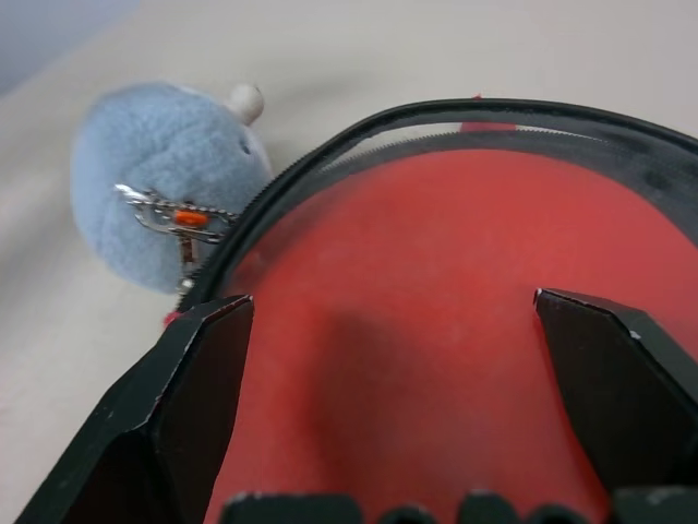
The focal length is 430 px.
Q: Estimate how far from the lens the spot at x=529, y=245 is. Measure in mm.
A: It's roughly 117 mm from the lens.
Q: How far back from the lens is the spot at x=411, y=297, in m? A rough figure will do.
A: It's about 0.12 m away.
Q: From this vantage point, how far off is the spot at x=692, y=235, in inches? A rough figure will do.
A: Its depth is about 4 in.
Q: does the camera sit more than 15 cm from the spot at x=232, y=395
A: No.
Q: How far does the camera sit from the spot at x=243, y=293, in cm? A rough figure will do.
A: Roughly 12 cm from the viewpoint.
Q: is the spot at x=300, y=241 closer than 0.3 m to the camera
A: Yes.
